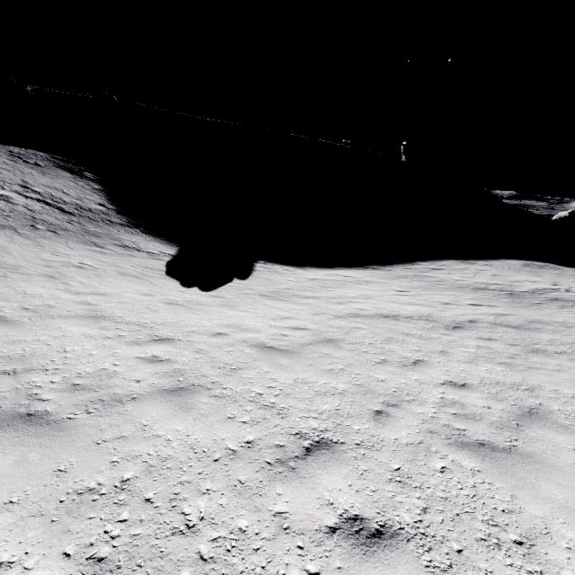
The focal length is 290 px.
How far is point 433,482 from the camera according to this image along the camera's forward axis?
10.5 feet

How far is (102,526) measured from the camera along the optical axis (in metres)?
2.34

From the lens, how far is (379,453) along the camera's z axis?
360 cm

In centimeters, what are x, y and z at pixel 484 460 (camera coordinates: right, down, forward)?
(250, 220, 365)

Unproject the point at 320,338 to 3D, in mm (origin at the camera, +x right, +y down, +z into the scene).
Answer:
(883, 1367, 7742)

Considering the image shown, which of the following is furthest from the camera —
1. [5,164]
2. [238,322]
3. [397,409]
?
[5,164]

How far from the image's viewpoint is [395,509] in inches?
111

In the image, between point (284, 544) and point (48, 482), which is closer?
point (284, 544)

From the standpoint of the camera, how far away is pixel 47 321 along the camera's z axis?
20.7ft

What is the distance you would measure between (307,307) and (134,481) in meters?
8.80

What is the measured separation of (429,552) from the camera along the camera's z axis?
244 cm

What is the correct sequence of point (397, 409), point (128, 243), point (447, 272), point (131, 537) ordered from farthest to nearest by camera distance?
point (447, 272) > point (128, 243) > point (397, 409) > point (131, 537)

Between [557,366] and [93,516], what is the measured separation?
9.54m

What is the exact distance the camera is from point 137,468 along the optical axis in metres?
2.92

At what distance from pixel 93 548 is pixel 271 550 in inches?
53.6

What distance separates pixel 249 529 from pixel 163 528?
0.72 meters

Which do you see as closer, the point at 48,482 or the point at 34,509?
the point at 34,509

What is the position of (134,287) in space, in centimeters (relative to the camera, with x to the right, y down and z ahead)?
(-554, -2, 1040)

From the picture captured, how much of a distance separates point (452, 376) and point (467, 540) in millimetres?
3991

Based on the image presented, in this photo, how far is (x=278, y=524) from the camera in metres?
2.56

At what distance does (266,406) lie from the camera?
4.25 m

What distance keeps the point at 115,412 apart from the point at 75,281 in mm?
7870

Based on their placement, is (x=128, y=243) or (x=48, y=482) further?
(x=128, y=243)
